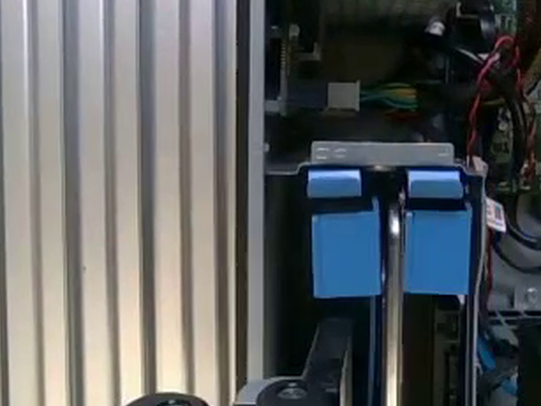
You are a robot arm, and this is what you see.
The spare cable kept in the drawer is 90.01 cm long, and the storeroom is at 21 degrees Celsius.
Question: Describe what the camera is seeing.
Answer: The view looks onto the inside of some electronic equipment. A ridged, silvery metal panel fills the left side, while the right side has a dark bay with two bright blue pieces, a shiny metal bar between them, and wiring and circuit boards around it. Dark parts that may belong to the gripper come in at the bottom edge.

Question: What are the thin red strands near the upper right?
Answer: They look like red electrical wires.

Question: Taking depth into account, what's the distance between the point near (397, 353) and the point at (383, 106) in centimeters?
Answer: 10.3 centimetres.

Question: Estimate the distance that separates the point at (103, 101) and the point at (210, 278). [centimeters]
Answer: 10.8 centimetres.

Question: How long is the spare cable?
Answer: 90.01 cm

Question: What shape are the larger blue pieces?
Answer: Roughly rectangular

